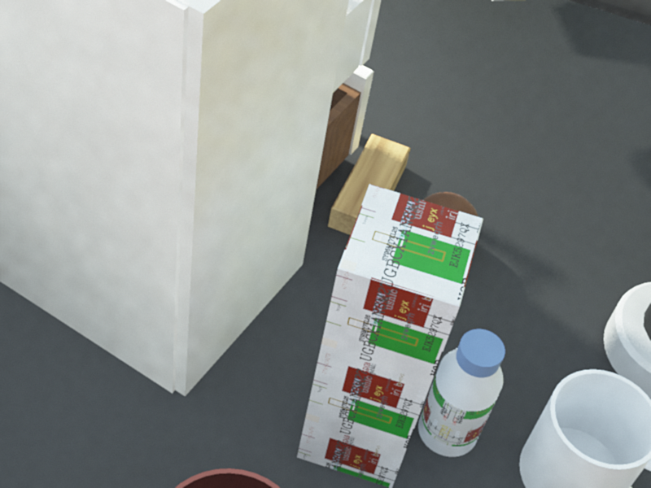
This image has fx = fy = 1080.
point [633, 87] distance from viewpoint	106.8 cm
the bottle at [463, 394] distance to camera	71.8 cm
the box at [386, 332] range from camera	62.4 cm
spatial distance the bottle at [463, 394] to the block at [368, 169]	26.1 cm
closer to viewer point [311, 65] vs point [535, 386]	point [311, 65]
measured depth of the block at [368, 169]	91.4 cm
